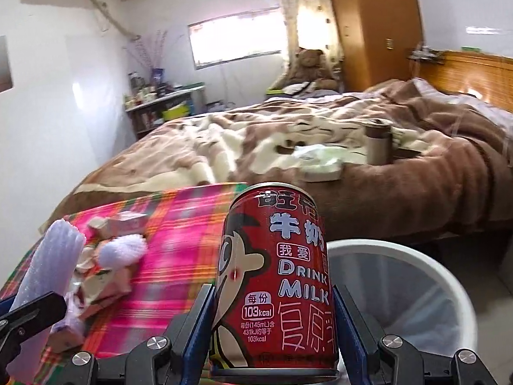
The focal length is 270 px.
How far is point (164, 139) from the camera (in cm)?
123.0
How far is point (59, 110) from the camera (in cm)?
127.4
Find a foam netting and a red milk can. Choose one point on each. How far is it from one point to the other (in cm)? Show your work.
Foam netting: pixel (55, 259), depth ≈ 12.1 cm
Red milk can: pixel (277, 281), depth ≈ 9.0 cm
Difference across the image ≈ 13.3 cm
Depth difference = 12.1 − 9.0 = 3.1 cm
Straight-line distance = √(difference across the image² + depth difference²) = √(13.3² + 3.1²) = 13.7 cm
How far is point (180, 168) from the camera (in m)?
0.853
